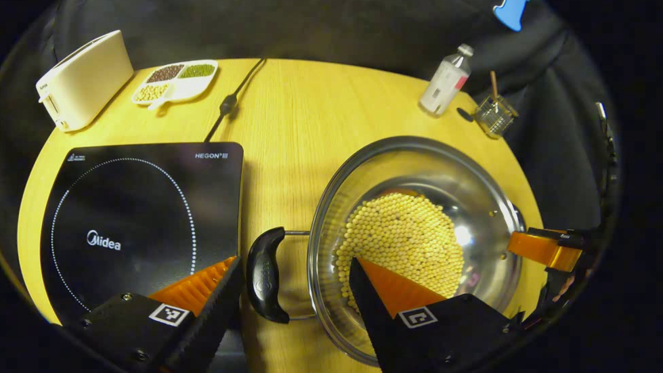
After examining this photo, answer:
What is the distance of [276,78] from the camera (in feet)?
1.160

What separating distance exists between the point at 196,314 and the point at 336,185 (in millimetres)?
140

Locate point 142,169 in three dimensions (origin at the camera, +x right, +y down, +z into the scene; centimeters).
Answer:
(-18.3, -1.5, 15.2)

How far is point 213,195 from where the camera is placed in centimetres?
16.6

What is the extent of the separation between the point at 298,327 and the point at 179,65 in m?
0.550

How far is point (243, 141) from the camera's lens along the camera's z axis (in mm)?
261

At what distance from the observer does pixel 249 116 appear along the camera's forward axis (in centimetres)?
28.7

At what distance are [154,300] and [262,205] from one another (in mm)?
168

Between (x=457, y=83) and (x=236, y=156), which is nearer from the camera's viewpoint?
(x=236, y=156)

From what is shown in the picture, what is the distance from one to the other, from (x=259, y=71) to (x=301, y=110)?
0.518ft

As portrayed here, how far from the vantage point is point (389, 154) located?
0.689 ft

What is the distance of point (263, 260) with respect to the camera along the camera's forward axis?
5.40 inches

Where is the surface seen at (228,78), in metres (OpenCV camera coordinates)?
(-0.189, -0.233, 0.328)

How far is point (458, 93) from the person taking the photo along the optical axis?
20.48 inches

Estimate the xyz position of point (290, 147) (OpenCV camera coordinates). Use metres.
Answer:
(-0.053, -0.058, 0.275)

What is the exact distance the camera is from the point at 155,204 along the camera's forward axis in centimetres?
14.3

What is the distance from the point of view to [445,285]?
209 millimetres

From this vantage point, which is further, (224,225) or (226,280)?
(224,225)

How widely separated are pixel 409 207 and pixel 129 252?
29.0 centimetres

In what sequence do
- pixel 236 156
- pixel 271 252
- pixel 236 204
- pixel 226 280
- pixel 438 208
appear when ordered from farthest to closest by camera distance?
pixel 438 208 > pixel 236 156 > pixel 236 204 > pixel 271 252 > pixel 226 280

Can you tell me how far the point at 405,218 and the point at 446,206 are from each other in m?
0.065

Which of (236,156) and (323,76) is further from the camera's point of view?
(323,76)

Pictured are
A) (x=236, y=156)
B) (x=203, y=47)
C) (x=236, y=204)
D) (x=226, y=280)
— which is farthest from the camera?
(x=203, y=47)
